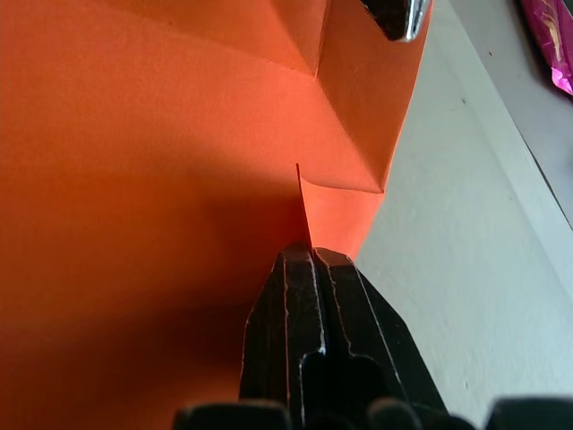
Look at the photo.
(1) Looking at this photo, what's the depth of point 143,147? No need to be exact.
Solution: 9 cm
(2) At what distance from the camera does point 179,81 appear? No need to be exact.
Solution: 11 cm
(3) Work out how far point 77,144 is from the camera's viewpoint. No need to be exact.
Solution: 9 cm
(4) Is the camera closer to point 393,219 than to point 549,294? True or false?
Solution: true
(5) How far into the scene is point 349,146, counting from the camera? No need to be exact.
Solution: 14 cm
